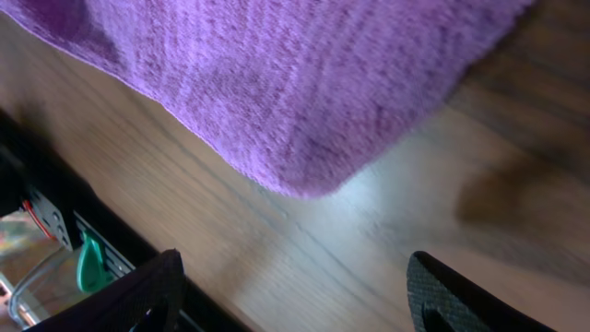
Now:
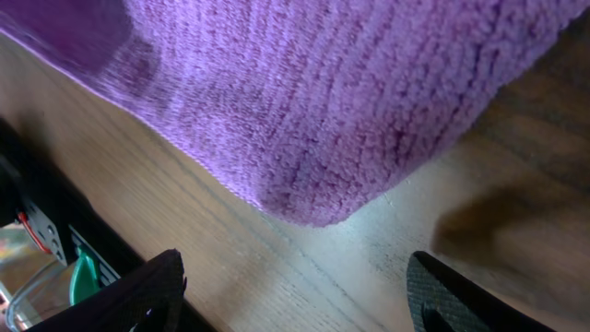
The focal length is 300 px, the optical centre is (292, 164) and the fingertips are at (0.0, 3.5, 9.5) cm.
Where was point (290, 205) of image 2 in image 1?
[287, 179]
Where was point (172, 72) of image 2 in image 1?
[178, 60]
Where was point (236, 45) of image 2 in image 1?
[235, 33]
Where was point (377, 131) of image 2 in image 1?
[362, 107]
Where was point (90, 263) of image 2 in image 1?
[96, 247]
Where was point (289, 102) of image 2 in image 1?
[285, 84]
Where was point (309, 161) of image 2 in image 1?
[301, 138]
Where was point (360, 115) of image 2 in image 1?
[348, 94]
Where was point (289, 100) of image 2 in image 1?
[285, 83]
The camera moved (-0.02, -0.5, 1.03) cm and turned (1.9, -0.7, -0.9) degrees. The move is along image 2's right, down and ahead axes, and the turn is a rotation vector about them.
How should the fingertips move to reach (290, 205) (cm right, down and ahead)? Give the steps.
In image 1: (287, 179)
Lens distortion: small, but the shift is too small to rely on once the turn is undone
Estimated depth ≈ 10.8 cm
Right of the camera = (x - centre x) · depth / focal length = (290 - 292) · 10.8 / 300 = -0.1 cm
Down from the camera = (y - centre y) · depth / focal length = (205 - 164) · 10.8 / 300 = 1.5 cm
Offset = (right, down, depth) - fingertips = (-0.1, 1.5, 10.8) - (0.0, 3.5, 9.5) = (-0.1, -2.0, 1.3) cm
Between the fingers? no
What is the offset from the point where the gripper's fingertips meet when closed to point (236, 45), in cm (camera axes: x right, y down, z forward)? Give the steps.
In image 1: (235, 33)
Lens distortion: small
With the camera's turn undone = (235, 33) rotated by (-1.9, 0.7, 0.9) degrees = (241, 44)
Shift in x = 241 - 236 = 5 px, too small to triangulate
Estimated depth ≈ 10.2 cm
Right of the camera = (x - centre x) · depth / focal length = (236 - 292) · 10.2 / 300 = -1.9 cm
Down from the camera = (y - centre y) · depth / focal length = (45 - 164) · 10.2 / 300 = -4.0 cm
Offset = (right, down, depth) - fingertips = (-1.9, -4.0, 10.2) - (0.0, 3.5, 9.5) = (-1.9, -7.5, 0.7) cm
Between the fingers? no
